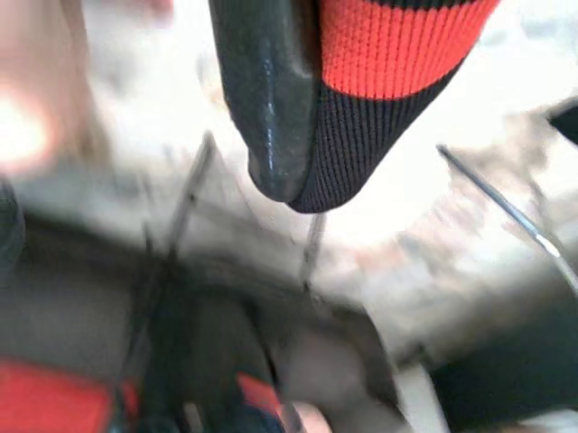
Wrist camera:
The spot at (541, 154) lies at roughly 1110 mm from the camera.
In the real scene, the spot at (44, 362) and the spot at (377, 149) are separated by 1078 mm, point to point.
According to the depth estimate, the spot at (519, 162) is 1129 mm from the camera.
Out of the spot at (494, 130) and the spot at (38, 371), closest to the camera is the spot at (38, 371).
